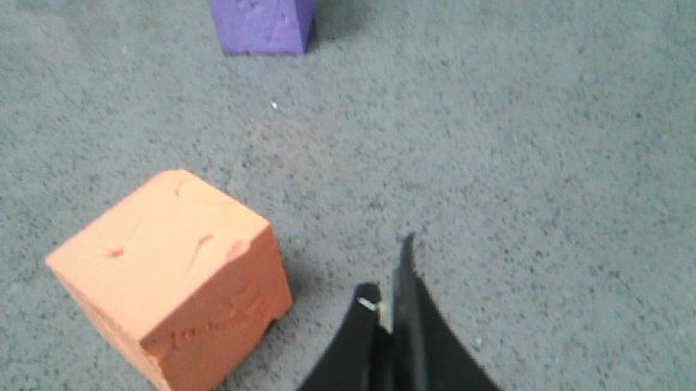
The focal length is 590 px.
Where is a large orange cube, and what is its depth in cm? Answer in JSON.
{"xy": [174, 280], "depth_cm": 21.7}
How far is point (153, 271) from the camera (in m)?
0.220
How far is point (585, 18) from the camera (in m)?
0.438
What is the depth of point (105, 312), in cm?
21.0
